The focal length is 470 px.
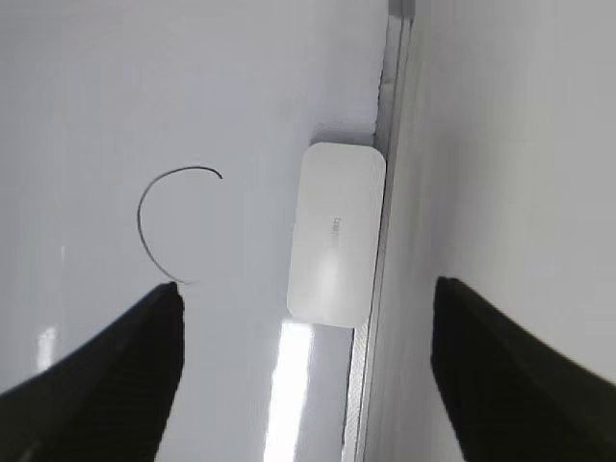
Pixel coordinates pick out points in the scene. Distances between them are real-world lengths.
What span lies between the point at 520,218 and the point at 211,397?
273 millimetres

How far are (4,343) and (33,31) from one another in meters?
0.251

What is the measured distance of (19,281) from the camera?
0.383 metres

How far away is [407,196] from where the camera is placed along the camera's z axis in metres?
0.362

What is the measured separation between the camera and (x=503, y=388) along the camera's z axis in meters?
0.083

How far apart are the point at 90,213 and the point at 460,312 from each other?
13.62 inches

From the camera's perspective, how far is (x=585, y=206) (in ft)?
1.152

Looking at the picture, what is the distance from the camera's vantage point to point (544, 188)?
0.354 m

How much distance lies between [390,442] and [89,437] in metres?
0.339

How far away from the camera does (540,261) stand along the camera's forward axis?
13.95 inches

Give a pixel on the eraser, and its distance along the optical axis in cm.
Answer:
(334, 232), 35.7 cm

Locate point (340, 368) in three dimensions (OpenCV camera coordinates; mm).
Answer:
(23, 118, 360)

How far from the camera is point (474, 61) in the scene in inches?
14.03

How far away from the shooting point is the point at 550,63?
1.153 ft

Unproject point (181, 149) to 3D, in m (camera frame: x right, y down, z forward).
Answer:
(-0.101, -0.050, 0.371)
